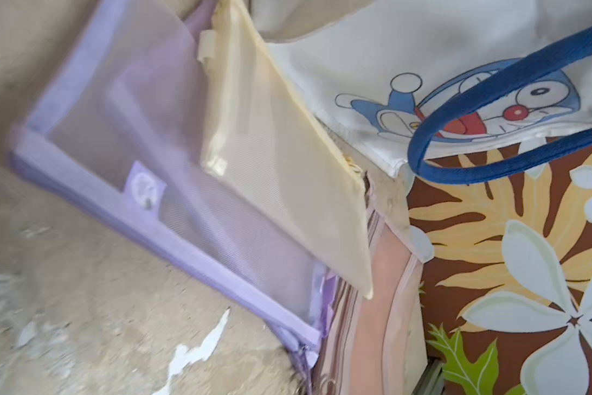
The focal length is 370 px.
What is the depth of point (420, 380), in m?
0.53
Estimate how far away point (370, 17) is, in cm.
23.4
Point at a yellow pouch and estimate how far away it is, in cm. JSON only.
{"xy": [278, 162], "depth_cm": 23.2}
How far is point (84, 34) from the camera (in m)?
0.15
